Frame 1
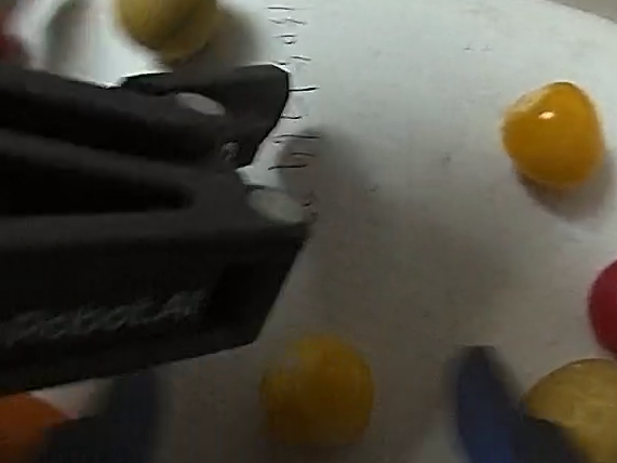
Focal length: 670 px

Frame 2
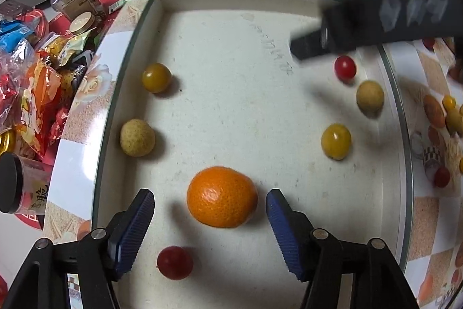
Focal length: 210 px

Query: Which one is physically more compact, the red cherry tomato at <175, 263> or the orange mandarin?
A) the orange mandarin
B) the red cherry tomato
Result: B
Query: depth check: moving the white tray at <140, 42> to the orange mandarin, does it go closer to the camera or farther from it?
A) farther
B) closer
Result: B
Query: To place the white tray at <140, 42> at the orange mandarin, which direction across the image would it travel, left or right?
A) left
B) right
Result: B
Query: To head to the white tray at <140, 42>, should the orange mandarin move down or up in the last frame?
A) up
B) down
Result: A
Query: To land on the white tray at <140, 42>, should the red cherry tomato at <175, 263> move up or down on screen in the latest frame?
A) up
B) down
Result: A
